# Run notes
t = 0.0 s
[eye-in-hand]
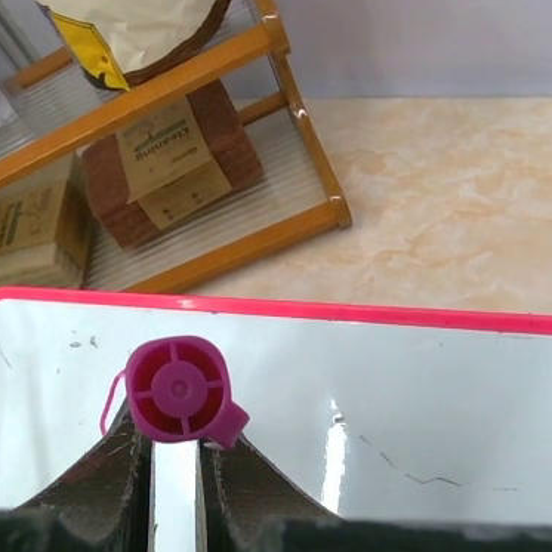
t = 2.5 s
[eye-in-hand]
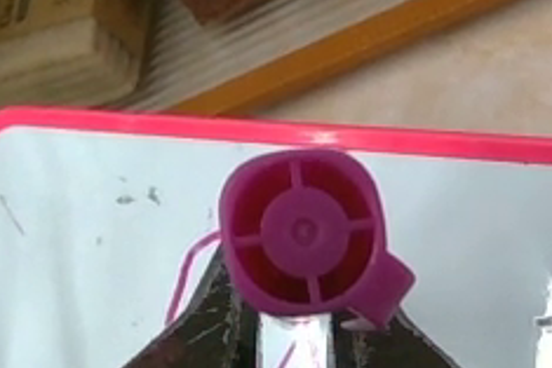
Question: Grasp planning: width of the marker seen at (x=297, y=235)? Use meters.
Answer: 0.018

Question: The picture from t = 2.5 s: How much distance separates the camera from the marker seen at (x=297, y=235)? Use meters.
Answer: 0.099

